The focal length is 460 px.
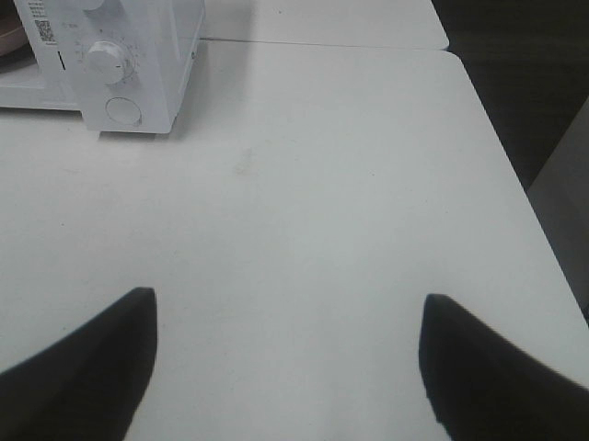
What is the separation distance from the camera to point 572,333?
0.395 metres

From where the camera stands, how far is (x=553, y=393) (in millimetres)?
77

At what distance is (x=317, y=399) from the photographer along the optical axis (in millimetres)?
345

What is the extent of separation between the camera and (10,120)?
0.543 meters

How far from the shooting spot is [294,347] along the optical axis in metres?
0.372

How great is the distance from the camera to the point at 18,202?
462 mm

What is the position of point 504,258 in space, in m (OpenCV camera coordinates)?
(0.202, 0.053, 0.445)

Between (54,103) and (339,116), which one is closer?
(54,103)

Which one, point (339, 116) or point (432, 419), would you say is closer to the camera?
point (432, 419)

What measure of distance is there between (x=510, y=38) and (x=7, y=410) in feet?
8.371

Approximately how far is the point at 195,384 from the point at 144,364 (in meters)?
0.262

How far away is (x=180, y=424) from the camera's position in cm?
33.0

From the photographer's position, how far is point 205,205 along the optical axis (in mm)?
472

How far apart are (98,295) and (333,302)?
0.202m

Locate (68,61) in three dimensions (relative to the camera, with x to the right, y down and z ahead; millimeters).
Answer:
(-221, -140, 454)

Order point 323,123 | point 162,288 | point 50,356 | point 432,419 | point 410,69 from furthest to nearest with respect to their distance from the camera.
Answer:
1. point 410,69
2. point 323,123
3. point 162,288
4. point 432,419
5. point 50,356

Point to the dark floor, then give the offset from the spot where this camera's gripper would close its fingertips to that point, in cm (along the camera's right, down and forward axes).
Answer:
[515, 84], offset (93.3, -53.6, 183.6)

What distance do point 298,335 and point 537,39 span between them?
235.7 cm
